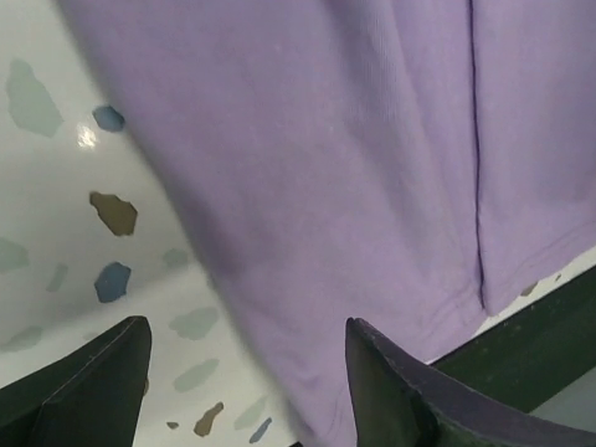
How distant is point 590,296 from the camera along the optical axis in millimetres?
366

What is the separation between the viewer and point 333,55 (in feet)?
0.586

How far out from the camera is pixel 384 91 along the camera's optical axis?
197 millimetres

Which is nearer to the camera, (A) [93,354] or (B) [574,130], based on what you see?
(A) [93,354]

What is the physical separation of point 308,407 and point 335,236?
3.77 inches

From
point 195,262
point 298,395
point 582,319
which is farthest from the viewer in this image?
point 582,319

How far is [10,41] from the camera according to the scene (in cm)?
12.5

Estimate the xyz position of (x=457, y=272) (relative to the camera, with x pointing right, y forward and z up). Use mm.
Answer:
(87, 269, -27)

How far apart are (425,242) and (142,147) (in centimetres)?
15.0

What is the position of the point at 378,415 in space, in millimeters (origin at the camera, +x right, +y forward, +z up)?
(17, 104, -42)

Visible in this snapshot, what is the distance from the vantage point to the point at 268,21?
16.1 centimetres

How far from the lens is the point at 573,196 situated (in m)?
0.298

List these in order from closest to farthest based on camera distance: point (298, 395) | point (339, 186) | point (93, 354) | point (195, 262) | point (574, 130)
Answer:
point (93, 354)
point (195, 262)
point (339, 186)
point (298, 395)
point (574, 130)

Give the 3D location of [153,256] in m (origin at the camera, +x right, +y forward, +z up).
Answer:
(-0.052, 0.170, -0.012)

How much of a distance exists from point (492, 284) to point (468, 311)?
0.069ft

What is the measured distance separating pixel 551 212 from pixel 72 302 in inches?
10.42

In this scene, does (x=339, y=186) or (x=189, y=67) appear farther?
(x=339, y=186)

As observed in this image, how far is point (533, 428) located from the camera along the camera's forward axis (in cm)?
6.6

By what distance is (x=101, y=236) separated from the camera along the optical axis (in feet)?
0.517

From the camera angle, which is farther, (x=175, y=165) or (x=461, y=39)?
(x=461, y=39)

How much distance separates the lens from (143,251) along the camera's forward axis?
6.60 inches

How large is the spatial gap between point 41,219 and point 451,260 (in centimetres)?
20.0

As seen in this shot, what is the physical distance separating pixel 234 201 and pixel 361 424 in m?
0.092
